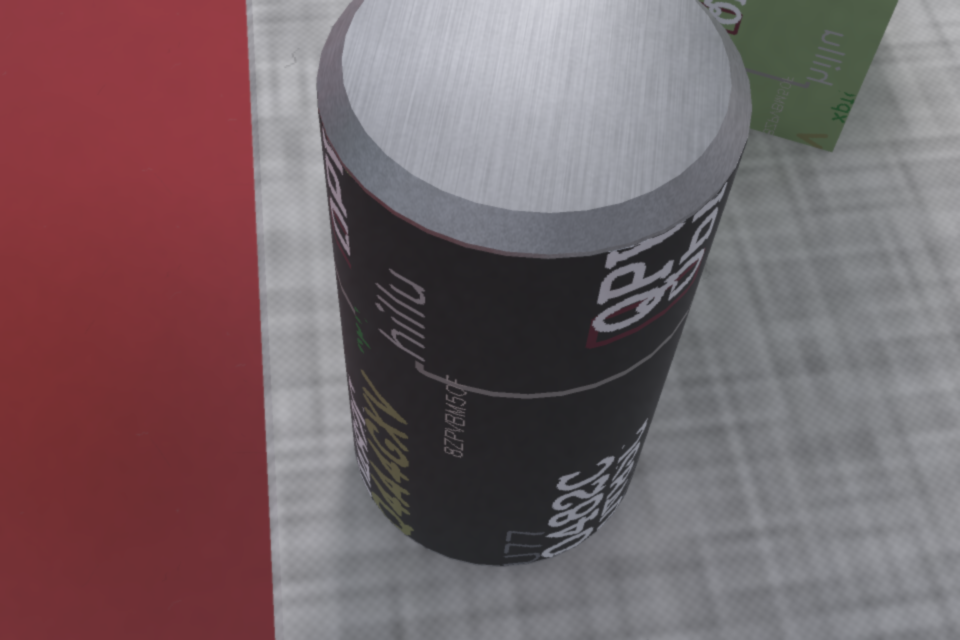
[request] Depth to the spot at (444, 239), please. In metres, please.
[reply] 0.160 m.
[request] how far away is the can at (519, 249) from the camera in this shot
In metres, please.
[reply] 0.158 m.
[request] depth check: the spot at (448, 35) beyond the spot at (130, 446)? True or false?
[reply] False.
[request] what is distance between the spot at (448, 35) and the can at (519, 249)
In metres, please.
[reply] 0.039 m.
[request] Find the real distance, not the image one, between the spot at (130, 446) and the spot at (340, 360). In metres, please.
[reply] 0.827 m.
